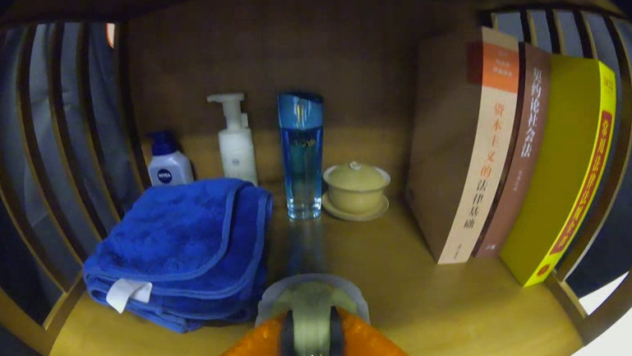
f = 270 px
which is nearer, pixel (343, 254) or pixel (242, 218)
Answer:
Pixel (242, 218).
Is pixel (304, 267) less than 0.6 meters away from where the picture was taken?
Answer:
Yes.
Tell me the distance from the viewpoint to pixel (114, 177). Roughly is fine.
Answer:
0.31 meters.
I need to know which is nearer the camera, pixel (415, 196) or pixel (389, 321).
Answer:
Pixel (389, 321).
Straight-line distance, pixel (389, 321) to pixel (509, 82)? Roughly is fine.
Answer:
0.27 meters.
